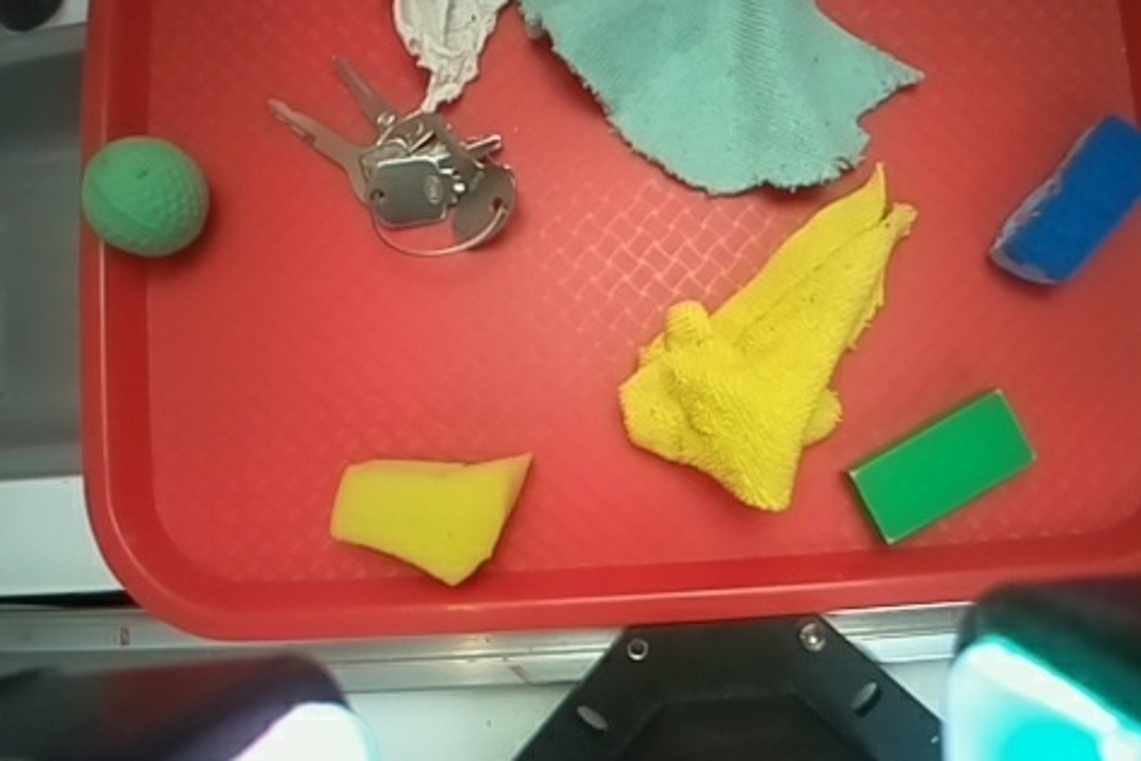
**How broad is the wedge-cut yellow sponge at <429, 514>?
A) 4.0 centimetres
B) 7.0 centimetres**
A

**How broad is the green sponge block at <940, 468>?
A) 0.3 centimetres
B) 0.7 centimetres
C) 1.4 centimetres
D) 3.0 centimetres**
D

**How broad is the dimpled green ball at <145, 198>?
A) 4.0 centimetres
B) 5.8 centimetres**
A

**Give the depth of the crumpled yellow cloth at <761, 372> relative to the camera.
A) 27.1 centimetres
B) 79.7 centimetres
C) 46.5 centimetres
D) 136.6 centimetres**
A

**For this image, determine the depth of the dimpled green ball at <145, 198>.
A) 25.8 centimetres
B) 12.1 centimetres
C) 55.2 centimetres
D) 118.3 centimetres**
A

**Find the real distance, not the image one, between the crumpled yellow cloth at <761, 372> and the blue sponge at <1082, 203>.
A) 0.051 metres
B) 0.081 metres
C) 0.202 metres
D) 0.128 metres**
D

